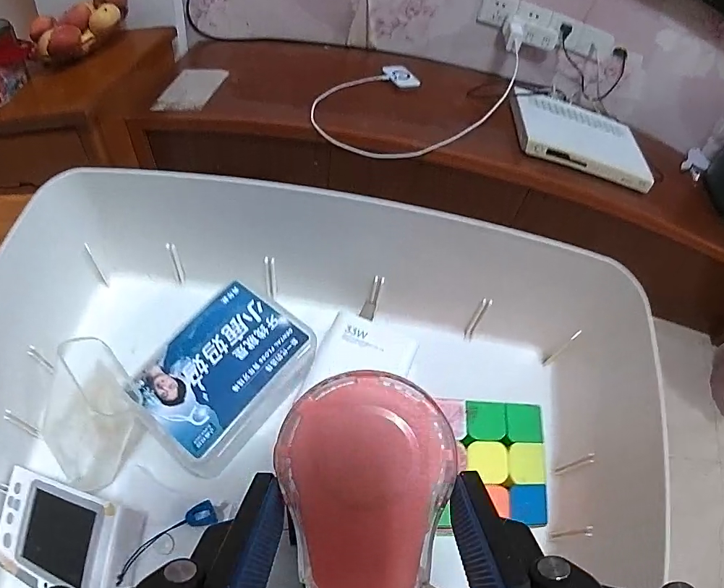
In this image, the depth of the white bin at x=637, y=321 is roughly 178 millimetres.
Between the spot at pixel x=601, y=385 and the spot at pixel x=419, y=470, the one more in the foreground is the spot at pixel x=419, y=470.
In the depth comparison of the spot at pixel x=610, y=180 and the pink brush at x=362, y=495, the closer one is the pink brush at x=362, y=495.
Looking at the spot at pixel x=454, y=118 and the spot at pixel x=216, y=406, what sits nearer the lens is the spot at pixel x=216, y=406.
